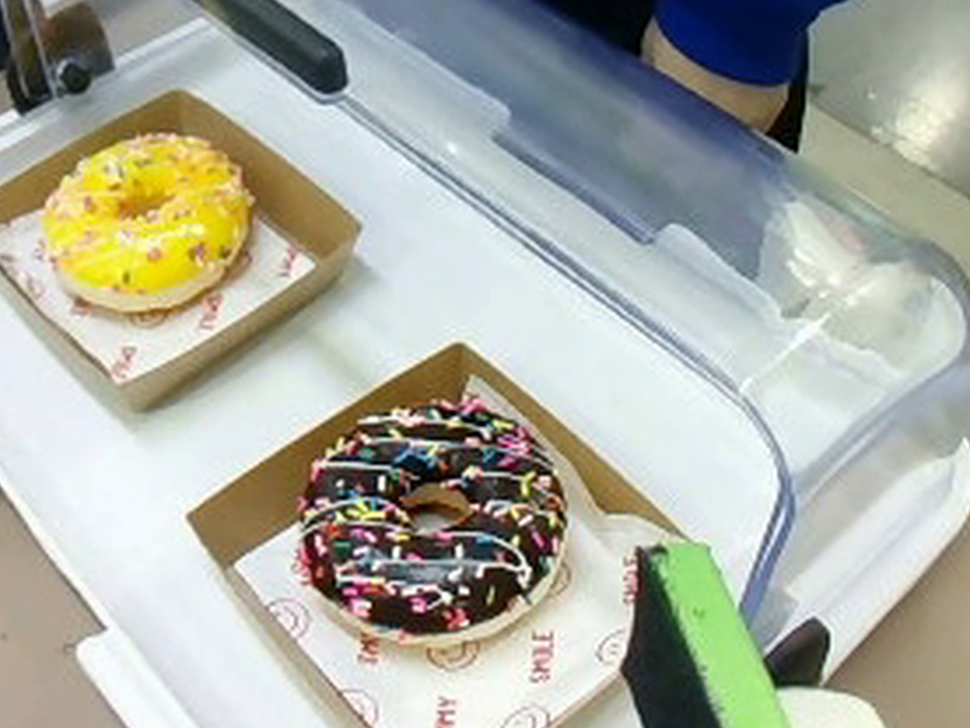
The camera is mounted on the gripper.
Question: Which half of the picture would contain the yellow donut seen at (148, 222), left or right, after a flip that keeps the top and bottom edges where they are?
Answer: Right.

Question: If this photo were mirrored horizontally, which would appear on the left, the white paper liner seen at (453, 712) or the yellow donut seen at (148, 222)?
Answer: The white paper liner.

